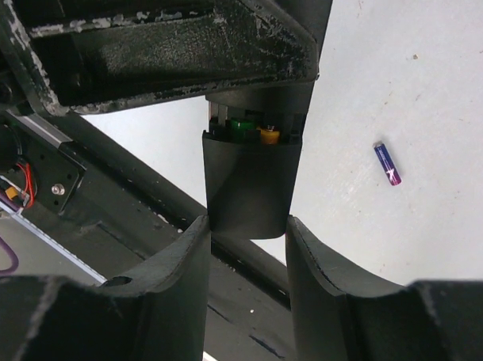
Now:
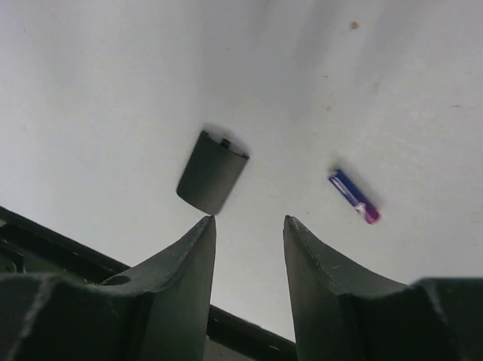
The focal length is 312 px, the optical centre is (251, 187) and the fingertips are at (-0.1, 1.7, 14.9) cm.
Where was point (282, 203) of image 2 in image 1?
[336, 161]
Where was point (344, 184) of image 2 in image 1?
[383, 154]
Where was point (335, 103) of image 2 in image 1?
[391, 101]
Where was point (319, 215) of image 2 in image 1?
[358, 176]
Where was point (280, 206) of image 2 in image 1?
[334, 163]
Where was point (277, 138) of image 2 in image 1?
[347, 114]
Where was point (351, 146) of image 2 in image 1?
[393, 131]
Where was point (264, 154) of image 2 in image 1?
[334, 124]
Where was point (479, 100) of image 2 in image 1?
[473, 119]
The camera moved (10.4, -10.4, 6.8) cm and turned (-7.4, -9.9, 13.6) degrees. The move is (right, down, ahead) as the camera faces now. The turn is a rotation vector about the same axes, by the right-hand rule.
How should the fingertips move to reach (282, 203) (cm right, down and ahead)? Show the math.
Same point in image 1: (336, 161)
Lens distortion: small
With the camera's turn undone = (336, 161) rotated by (7.4, 9.9, -13.6) degrees = (385, 89)
Parallax in y = 89 - 203 = -114 px
Pixels from centre = 89 - 187 = -98 px
Depth = (focal length × move down - pixels from centre × move ahead) / parallax = (312 × (-10.4) - (-98) × 6.8) / (-114) = (-3244.8 - (-666.4)) / (-114) = -2578.4 / (-114) = 22.6 cm
Right of the camera = (x - centre x) × depth / focal length = (282 - 251) × 22.6 / 312 = 2.2 cm
Down from the camera = (y - centre y) × depth / focal length = (203 - 187) × 22.6 / 312 = 1.2 cm
From the fingertips = (right, down, depth) - fingertips = (2.2, 1.2, 22.6) - (-0.1, 1.7, 14.9) = (2.3, -0.5, 7.7) cm
Is that point where the fingertips would close? no
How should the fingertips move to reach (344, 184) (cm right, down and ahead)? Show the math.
Same point in image 1: (383, 154)
Lens distortion: small
With the camera's turn undone = (383, 154) rotated by (7.4, 9.9, -13.6) degrees = (439, 66)
Parallax in y = 66 - 184 = -118 px
Pixels from centre = 66 - 187 = -121 px
Depth = (focal length × move down - pixels from centre × move ahead) / parallax = (312 × (-10.4) - (-121) × 6.8) / (-118) = (-3244.8 - (-822.8)) / (-118) = -2422 / (-118) = 20.5 cm
Right of the camera = (x - centre x) × depth / focal length = (344 - 251) × 20.5 / 312 = 6.1 cm
Down from the camera = (y - centre y) × depth / focal length = (184 - 187) × 20.5 / 312 = -0.2 cm
From the fingertips = (right, down, depth) - fingertips = (6.1, -0.2, 20.5) - (-0.1, 1.7, 14.9) = (6.2, -1.9, 5.6) cm
Is that point where the fingertips would close? no
